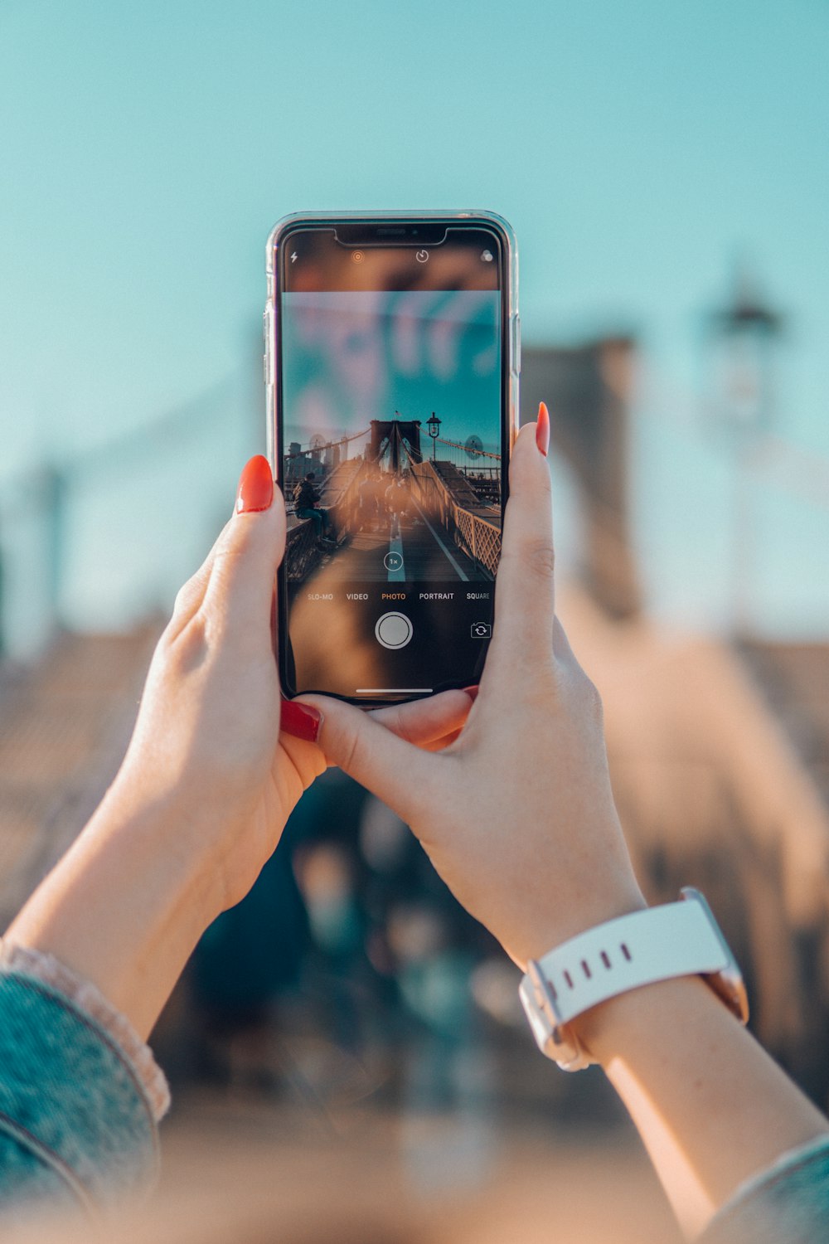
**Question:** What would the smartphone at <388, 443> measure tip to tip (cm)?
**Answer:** approximately 16.0 centimeters

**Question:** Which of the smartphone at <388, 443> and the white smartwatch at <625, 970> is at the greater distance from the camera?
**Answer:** the smartphone

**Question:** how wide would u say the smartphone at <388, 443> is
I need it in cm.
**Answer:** approximately 7.9 centimeters

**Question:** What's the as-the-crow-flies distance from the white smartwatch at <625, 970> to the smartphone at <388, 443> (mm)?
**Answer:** approximately 200 millimeters

